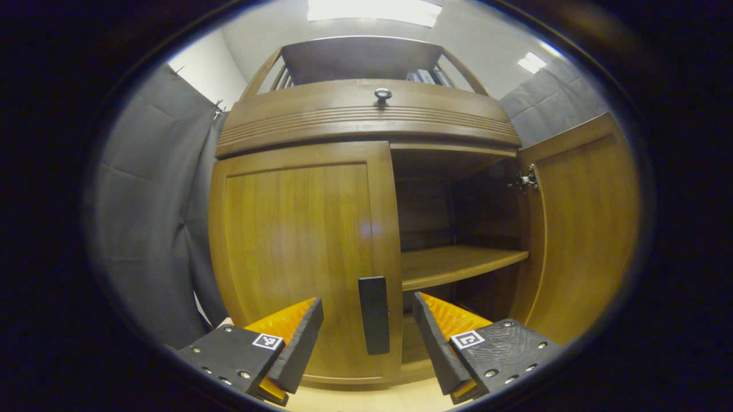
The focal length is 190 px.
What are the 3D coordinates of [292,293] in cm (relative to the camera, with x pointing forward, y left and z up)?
(21.5, 10.0, -13.4)

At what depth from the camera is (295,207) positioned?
0.228 m

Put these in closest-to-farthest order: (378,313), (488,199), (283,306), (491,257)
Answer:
1. (378,313)
2. (283,306)
3. (491,257)
4. (488,199)

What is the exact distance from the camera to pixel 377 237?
0.751 ft

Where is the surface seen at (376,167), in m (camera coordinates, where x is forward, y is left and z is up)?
(0.240, -0.015, 0.063)

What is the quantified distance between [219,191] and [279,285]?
0.608 feet

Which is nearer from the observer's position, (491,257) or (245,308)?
(245,308)

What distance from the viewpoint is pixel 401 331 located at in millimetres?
206

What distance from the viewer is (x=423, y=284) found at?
23.5 centimetres

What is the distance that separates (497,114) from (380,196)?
14.06 inches

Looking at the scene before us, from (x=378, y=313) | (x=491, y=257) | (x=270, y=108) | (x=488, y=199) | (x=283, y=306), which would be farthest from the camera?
(x=488, y=199)

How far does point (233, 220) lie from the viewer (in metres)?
0.218

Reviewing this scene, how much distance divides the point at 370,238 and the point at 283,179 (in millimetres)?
147

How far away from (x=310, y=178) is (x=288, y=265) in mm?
137

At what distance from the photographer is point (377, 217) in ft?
0.761

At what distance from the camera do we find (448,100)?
27.0 cm

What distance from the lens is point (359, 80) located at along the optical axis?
0.270 m

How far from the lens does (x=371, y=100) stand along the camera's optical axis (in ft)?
0.844

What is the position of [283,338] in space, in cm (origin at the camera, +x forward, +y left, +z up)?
(7.6, 4.9, -8.9)

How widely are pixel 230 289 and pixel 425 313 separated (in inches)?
11.08

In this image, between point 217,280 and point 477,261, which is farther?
point 477,261

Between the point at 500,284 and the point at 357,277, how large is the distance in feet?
1.258

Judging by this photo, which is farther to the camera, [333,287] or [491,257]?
[491,257]
